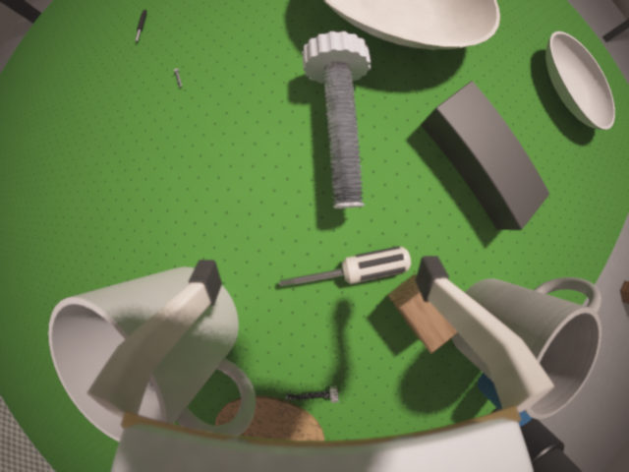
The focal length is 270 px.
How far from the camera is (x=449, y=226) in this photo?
190 millimetres

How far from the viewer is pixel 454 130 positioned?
15.5 cm

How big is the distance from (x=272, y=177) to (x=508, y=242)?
201 mm

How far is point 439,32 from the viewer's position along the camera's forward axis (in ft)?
0.588

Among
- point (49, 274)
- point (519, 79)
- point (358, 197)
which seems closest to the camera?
point (358, 197)

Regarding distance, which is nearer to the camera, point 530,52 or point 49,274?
point 530,52

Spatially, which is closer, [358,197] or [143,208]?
[358,197]

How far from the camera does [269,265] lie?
19.6cm

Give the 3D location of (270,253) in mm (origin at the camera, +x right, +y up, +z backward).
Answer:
(-32, -13, -195)

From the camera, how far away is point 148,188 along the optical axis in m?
0.198

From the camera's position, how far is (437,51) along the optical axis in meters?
0.186

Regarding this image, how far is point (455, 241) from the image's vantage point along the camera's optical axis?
190mm

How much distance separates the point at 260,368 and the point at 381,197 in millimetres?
164

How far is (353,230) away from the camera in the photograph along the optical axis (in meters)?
0.193

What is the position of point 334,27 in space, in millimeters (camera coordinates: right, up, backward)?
(18, 184, -188)

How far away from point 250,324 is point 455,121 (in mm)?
210

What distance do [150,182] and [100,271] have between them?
0.342 ft

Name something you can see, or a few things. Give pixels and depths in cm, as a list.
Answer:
- mug [174,375]: 10.0 cm
- coaster [275,420]: 19.5 cm
- block [421,315]: 15.6 cm
- box [487,157]: 15.4 cm
- screwdriver [363,267]: 17.4 cm
- bolt [340,105]: 15.9 cm
